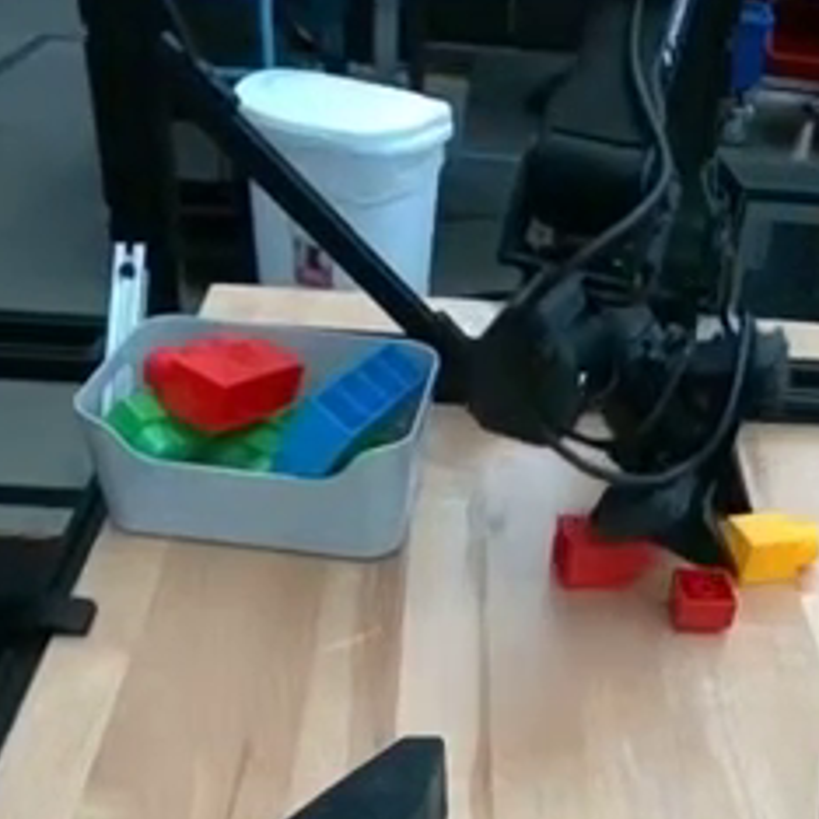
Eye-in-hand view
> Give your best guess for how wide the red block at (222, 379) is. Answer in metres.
around 0.088 m
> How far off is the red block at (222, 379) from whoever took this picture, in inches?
around 25.6 in
